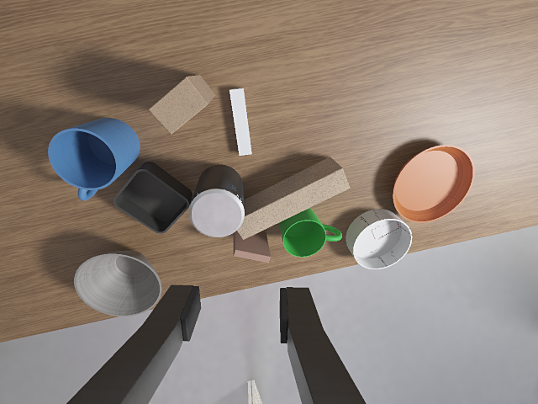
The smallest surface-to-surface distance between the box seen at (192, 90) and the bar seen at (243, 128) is 2.2 cm.
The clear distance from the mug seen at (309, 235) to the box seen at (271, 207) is 1.2 cm.
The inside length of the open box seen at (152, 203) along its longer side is 8.7 cm.
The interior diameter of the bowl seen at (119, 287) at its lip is 12.8 cm.
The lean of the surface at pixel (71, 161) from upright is 1 deg.
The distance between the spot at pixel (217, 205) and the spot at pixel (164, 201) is 15.0 cm.
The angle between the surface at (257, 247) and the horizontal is 90 deg.
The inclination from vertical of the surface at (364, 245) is 90 deg.
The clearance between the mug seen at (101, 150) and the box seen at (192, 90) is 7.5 cm.
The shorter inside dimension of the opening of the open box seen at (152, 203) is 7.5 cm.
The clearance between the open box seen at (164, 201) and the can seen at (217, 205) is 1.4 cm.
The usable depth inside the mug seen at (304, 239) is 5.6 cm.
